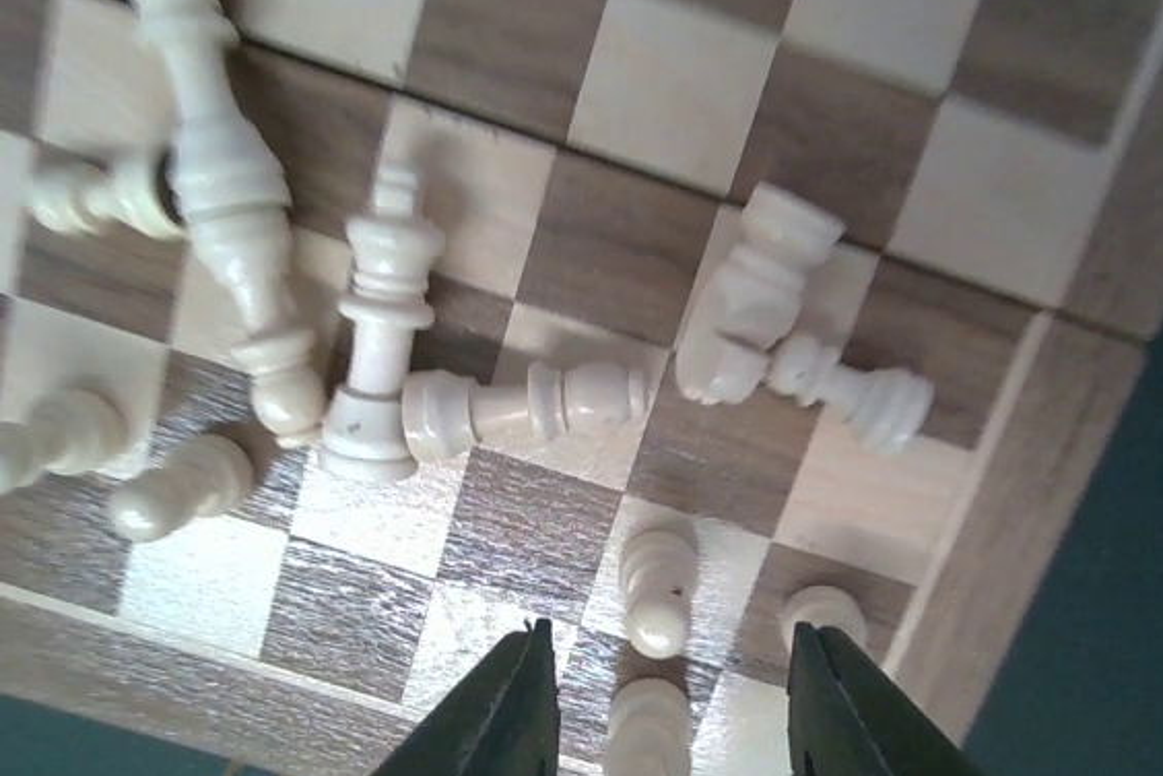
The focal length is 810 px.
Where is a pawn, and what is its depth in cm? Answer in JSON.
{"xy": [203, 479], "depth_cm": 14.6}
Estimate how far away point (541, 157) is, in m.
0.144
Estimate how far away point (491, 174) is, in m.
0.145
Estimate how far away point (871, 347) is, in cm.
15.0
